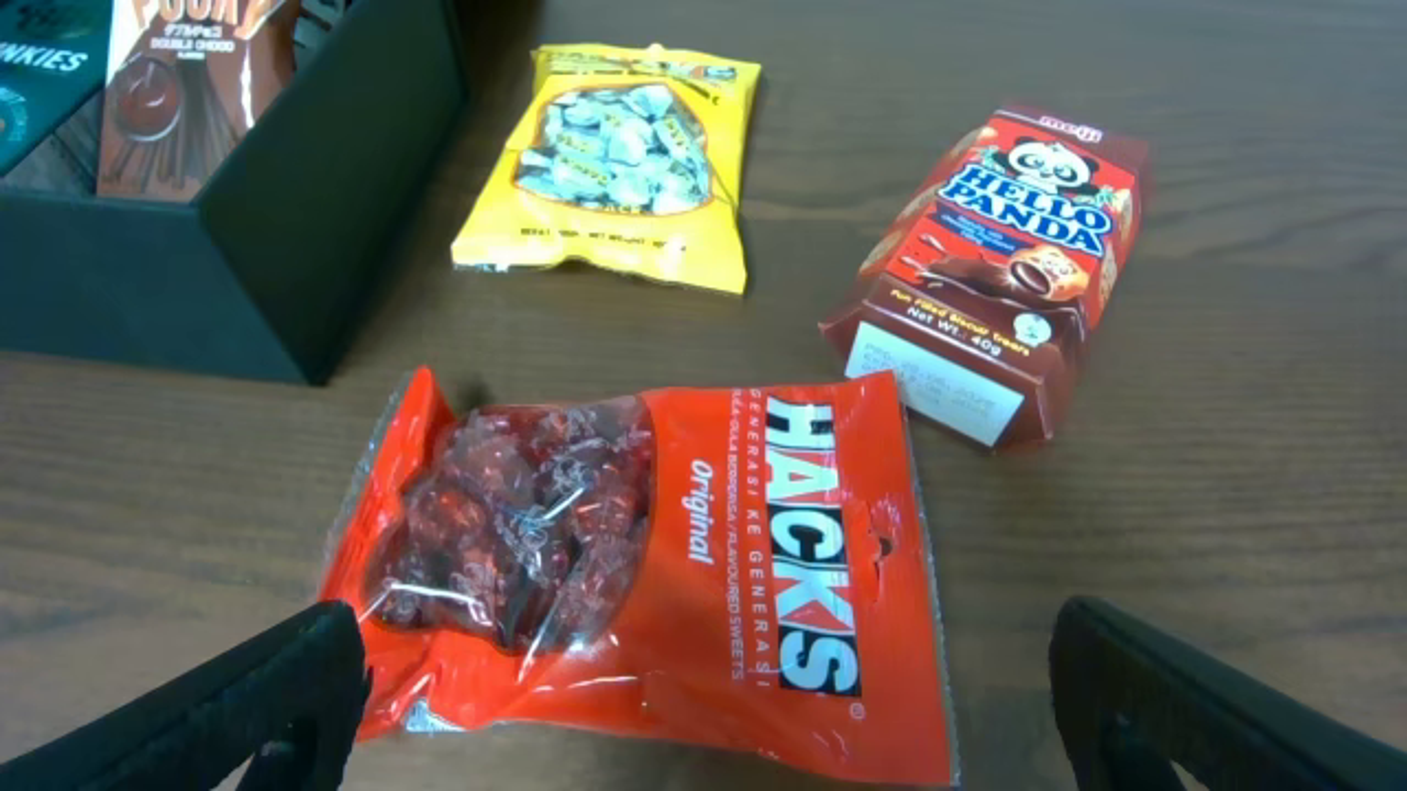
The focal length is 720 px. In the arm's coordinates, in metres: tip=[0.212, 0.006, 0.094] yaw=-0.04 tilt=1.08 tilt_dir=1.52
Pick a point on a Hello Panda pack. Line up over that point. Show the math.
Hello Panda pack: at (970, 315)
Spot straight below the gripper: (688, 784)
Offset right in the image ≈ 0.085 m
Offset up in the image ≈ 0.124 m
Image right, in the arm's axes = (cos(yaw), sin(yaw)) = (cos(-0.04), sin(-0.04)) = (0.999, -0.040)
Image up, in the arm's axes = (-sin(yaw), cos(yaw)) = (0.040, 0.999)
Move = offset right × image right + offset up × image up = 0.085 × (0.999, -0.040) + 0.124 × (0.040, 0.999) = (0.090, 0.120) m
Target = tip + move = (0.212, 0.006) + (0.090, 0.120) = (0.302, 0.126) m
Length of the move = √(0.090² + 0.120²) = 0.150 m
Lined up already (within 0.02 m)? 0.150 ≥ 0.02, so no
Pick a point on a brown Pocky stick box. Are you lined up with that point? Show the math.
Brown Pocky stick box: at (203, 51)
Spot straight below the gripper: (688, 784)
Offset right in the image ≈ -0.178 m
Offset up in the image ≈ 0.220 m
Image right, in the arm's axes = (cos(yaw), sin(yaw)) = (cos(-0.04), sin(-0.04)) = (0.999, -0.040)
Image up, in the arm's axes = (-sin(yaw), cos(yaw)) = (0.040, 0.999)
Move = offset right × image right + offset up × image up = -0.178 × (0.999, -0.040) + 0.220 × (0.040, 0.999) = (-0.169, 0.227) m
Target = tip + move = (0.212, 0.006) + (-0.169, 0.227) = (0.043, 0.233) m
Length of the move = √((-0.169)² + 0.227²) = 0.283 m
Lined up (within 0.02 m)? 0.283 ≥ 0.02, so no
